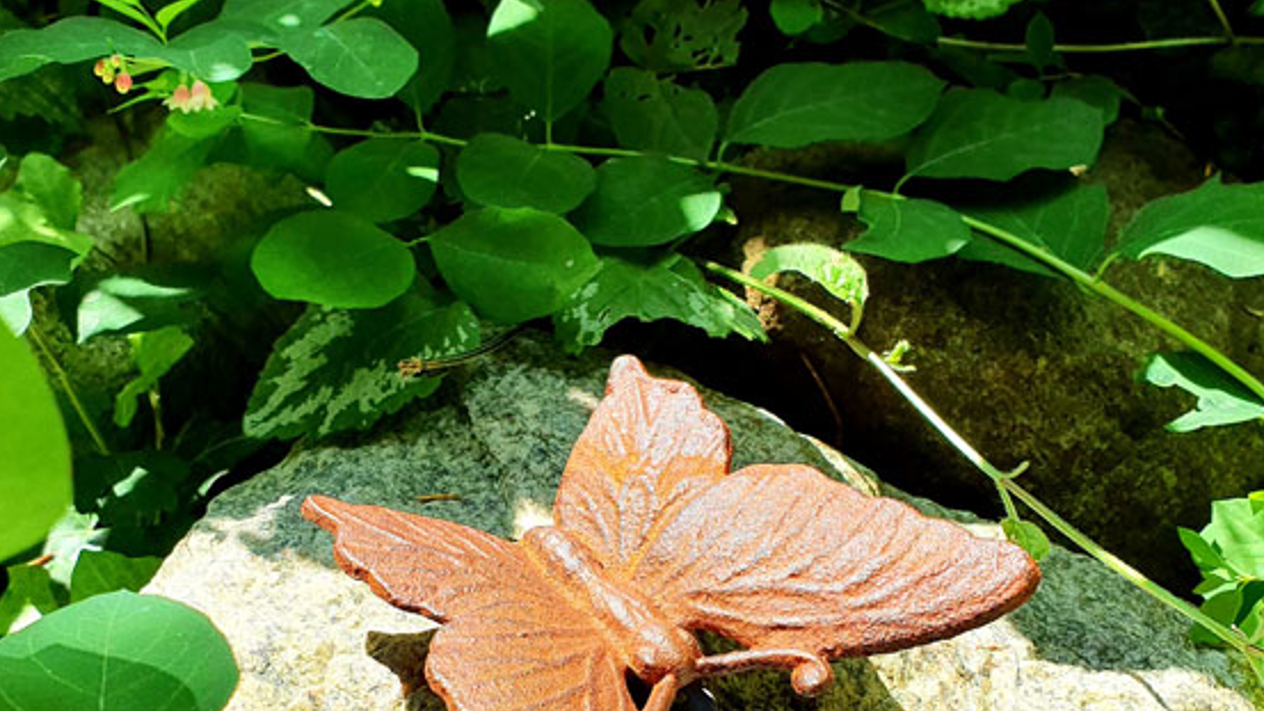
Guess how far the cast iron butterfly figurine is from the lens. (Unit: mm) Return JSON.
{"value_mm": 349}
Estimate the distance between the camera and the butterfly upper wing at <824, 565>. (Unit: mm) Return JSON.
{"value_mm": 345}
